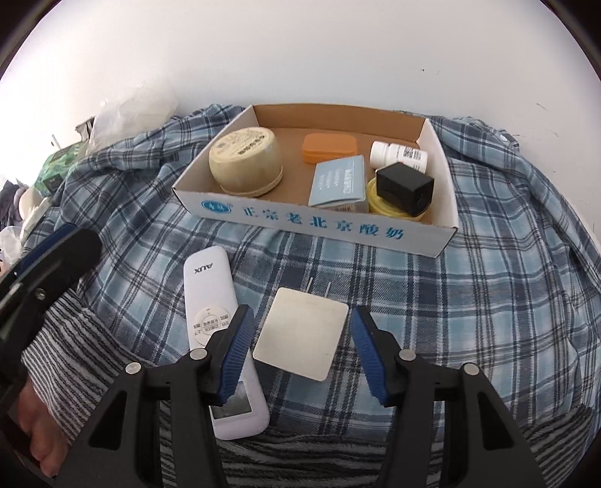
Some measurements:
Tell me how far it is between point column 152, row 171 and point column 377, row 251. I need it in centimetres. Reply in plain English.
Between point column 152, row 171 and point column 377, row 251, the distance is 32.6 centimetres.

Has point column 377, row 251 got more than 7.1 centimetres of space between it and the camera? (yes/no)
yes

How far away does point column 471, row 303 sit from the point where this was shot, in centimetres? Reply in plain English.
The camera sees point column 471, row 303 at a depth of 13.7 centimetres.

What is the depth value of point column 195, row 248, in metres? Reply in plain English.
Point column 195, row 248 is at a depth of 0.197 metres.

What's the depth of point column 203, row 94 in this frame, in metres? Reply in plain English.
Relative to the camera, point column 203, row 94 sits at a depth of 0.329 metres.

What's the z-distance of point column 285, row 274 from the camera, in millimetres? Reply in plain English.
Along the camera's viewing axis, point column 285, row 274 is 173 millimetres out.

